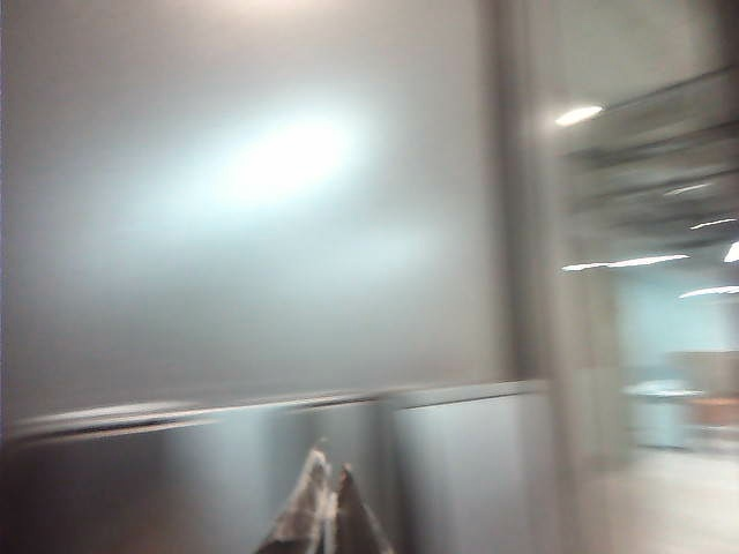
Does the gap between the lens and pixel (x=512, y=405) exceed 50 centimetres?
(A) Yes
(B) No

B

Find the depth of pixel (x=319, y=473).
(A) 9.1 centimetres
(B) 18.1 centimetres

A

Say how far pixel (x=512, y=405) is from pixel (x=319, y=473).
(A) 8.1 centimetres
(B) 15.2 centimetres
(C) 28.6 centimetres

B

